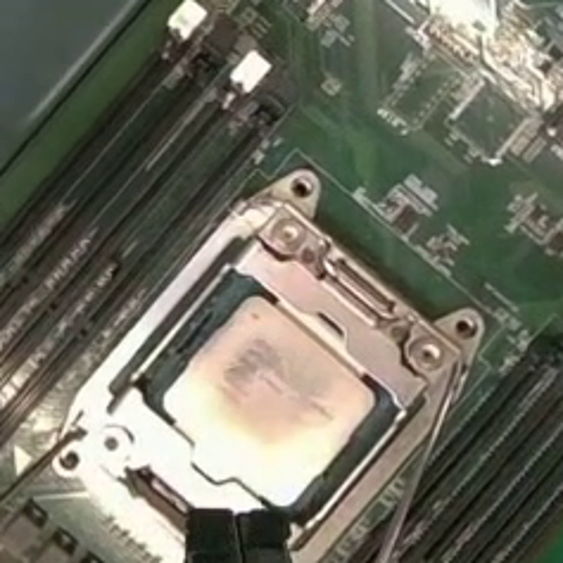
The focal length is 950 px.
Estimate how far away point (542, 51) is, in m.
0.248
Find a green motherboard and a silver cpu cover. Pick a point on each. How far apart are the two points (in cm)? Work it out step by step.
Green motherboard: pixel (526, 153), depth ≈ 24.7 cm
Silver cpu cover: pixel (276, 381), depth ≈ 23.8 cm
Gap across the image ≈ 8.8 cm
Depth gap = 24.7 − 23.8 = 0.9 cm
Total distance = √(gap across the image² + depth gap²) = √(8.8² + 0.9²) = 8.8 cm
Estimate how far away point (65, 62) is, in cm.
23.4
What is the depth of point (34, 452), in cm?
24.7
